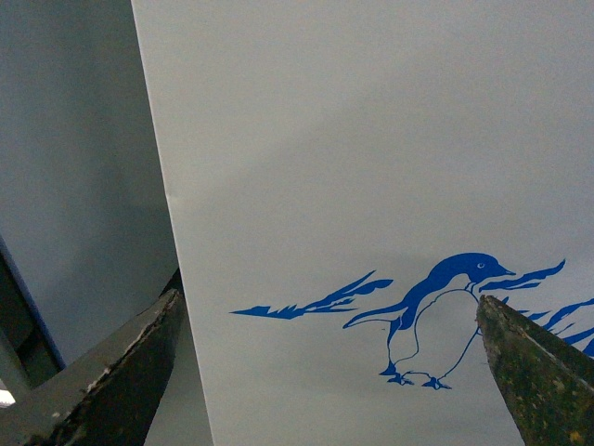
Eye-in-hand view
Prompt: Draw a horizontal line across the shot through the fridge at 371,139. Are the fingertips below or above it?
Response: Below.

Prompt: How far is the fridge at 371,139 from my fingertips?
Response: 0.115 m.

